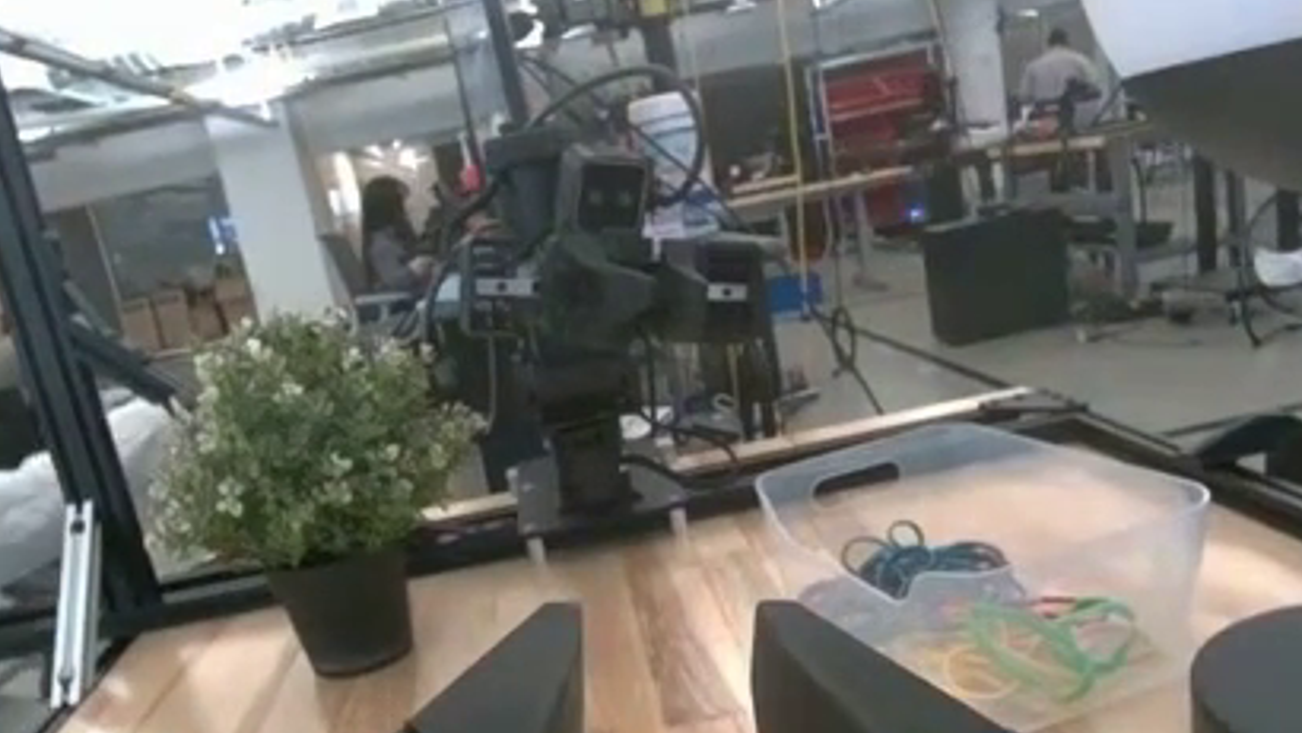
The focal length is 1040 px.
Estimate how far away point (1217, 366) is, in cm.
377.3
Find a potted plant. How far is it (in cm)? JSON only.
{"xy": [319, 439], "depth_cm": 54.9}
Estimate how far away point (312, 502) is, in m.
0.54
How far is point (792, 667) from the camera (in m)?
0.09
